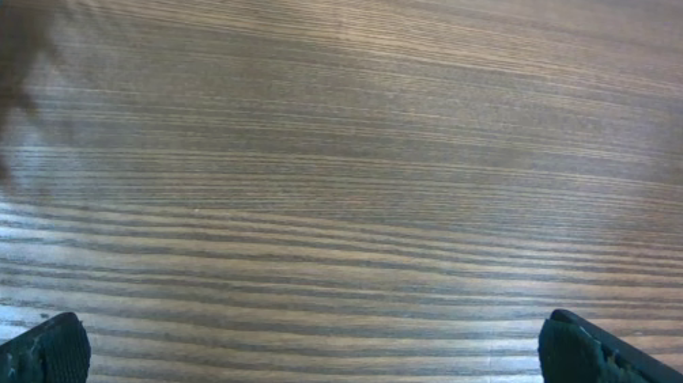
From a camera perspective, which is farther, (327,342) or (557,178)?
(557,178)

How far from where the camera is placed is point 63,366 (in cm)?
8.3

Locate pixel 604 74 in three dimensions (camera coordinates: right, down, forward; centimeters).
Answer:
(19.9, -8.9, 34.1)

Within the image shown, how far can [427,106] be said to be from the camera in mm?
275

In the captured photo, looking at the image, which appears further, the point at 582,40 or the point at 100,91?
the point at 582,40

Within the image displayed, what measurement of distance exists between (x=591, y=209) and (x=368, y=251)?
0.481 ft

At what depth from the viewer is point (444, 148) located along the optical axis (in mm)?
263

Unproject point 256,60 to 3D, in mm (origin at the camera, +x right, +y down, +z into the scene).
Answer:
(-51, -78, 257)

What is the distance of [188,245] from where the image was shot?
7.68 inches

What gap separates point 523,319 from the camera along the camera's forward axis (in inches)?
8.77

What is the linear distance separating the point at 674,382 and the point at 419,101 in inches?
8.76

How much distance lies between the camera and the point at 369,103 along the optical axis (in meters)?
0.264

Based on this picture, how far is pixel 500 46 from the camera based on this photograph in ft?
1.064

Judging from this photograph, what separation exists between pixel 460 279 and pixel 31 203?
0.202m

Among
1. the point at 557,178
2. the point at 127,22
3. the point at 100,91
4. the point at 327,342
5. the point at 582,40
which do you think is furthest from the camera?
the point at 582,40

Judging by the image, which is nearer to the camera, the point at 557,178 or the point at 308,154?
the point at 308,154

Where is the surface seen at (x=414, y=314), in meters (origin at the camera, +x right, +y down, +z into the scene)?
(0.033, 0.057, 0.209)

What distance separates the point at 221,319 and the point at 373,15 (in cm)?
22.5

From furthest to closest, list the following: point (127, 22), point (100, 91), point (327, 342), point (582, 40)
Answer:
point (582, 40), point (127, 22), point (100, 91), point (327, 342)

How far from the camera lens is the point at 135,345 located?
17.1 cm

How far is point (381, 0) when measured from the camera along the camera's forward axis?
12.38 inches

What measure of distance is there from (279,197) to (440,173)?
9.4 centimetres

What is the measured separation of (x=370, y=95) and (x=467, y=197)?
0.270ft
